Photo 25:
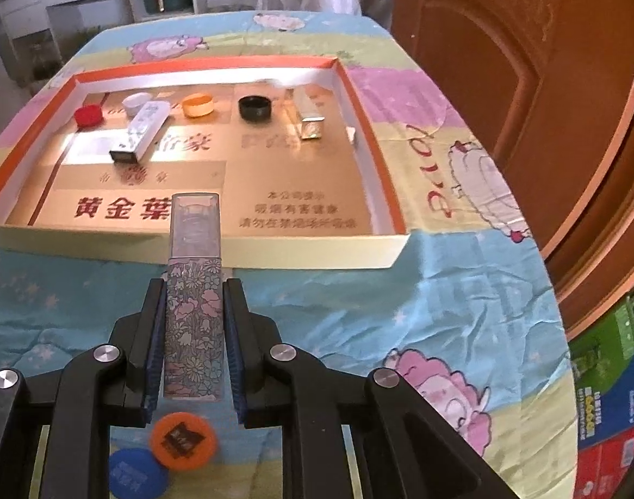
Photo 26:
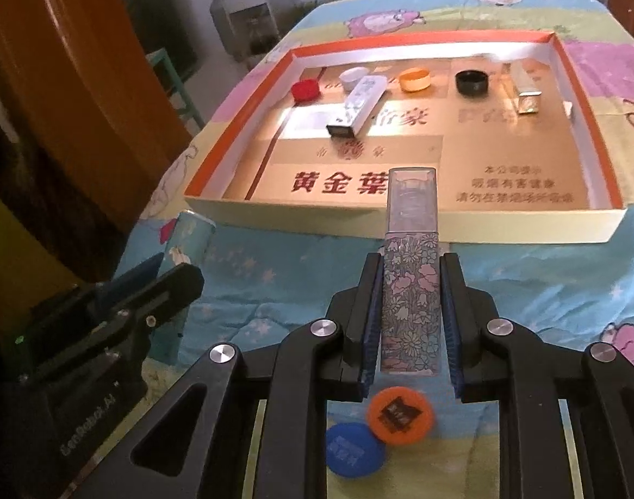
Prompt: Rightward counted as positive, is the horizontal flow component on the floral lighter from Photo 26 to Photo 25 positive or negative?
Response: negative

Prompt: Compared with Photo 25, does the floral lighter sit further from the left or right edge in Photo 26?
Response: left

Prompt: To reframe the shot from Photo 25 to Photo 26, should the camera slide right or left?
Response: left

